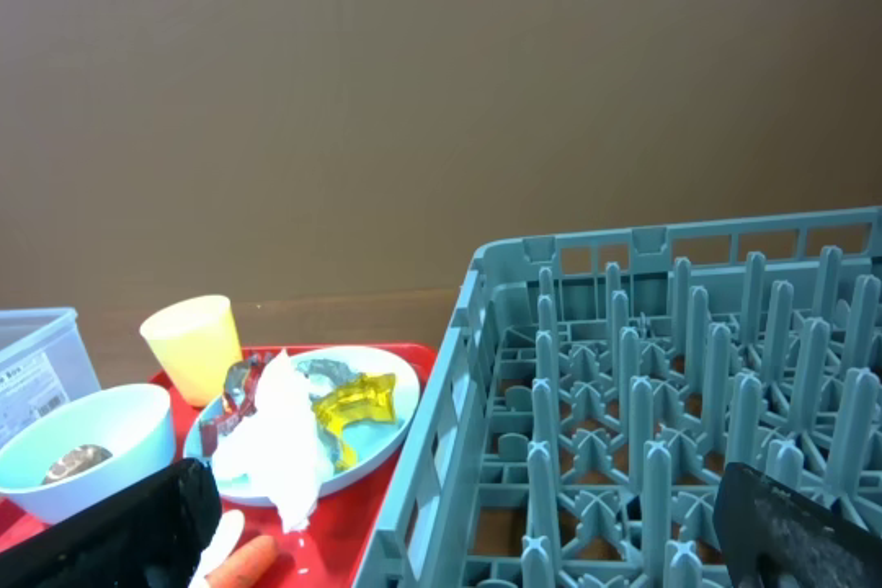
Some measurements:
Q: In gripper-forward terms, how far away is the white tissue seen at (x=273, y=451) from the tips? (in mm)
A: 192mm
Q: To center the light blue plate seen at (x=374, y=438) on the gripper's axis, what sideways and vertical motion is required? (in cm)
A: left: 6.5cm and down: 18.6cm
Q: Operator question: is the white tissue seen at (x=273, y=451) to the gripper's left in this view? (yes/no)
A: yes
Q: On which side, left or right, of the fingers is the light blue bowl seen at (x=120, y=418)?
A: left
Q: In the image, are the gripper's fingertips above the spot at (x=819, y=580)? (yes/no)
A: yes
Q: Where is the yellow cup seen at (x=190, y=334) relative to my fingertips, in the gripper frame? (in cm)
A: left: 23.0cm, down: 14.4cm and forward: 31.3cm
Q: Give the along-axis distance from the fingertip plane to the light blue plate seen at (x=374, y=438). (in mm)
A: 234mm
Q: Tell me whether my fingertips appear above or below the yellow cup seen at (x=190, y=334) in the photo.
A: below
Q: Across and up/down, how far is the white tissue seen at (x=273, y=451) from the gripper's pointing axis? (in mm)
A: left: 122mm and down: 162mm
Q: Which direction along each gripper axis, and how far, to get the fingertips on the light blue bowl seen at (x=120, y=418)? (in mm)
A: left: 279mm, down: 199mm and forward: 271mm
